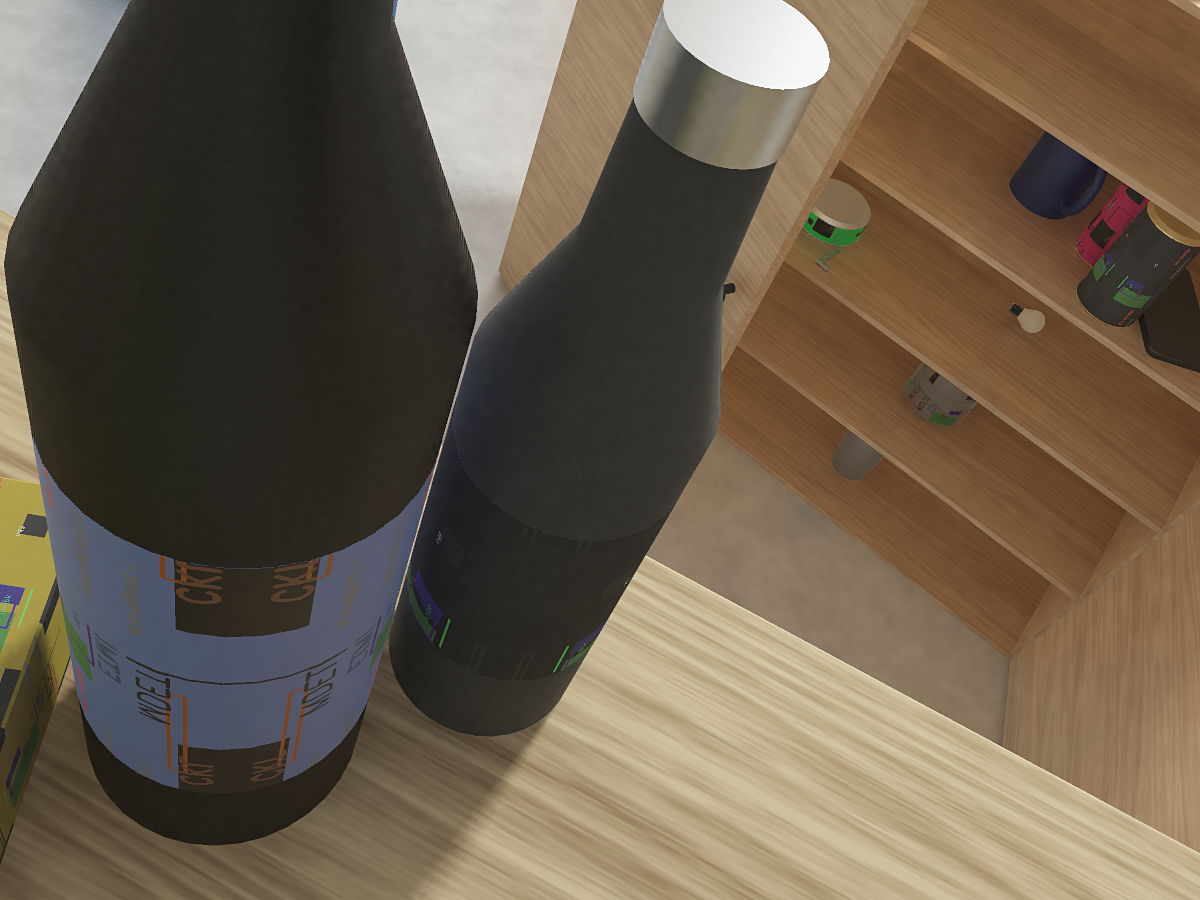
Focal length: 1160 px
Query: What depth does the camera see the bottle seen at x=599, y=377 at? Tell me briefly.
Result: 0.235 m, roughly.
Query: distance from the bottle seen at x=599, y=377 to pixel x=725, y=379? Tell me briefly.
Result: approx 1.384 m
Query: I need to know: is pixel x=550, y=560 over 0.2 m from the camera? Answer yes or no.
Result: Yes.
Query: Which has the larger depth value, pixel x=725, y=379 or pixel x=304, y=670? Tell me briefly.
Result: Probably pixel x=725, y=379.
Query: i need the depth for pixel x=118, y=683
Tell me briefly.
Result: Roughly 0.247 m.
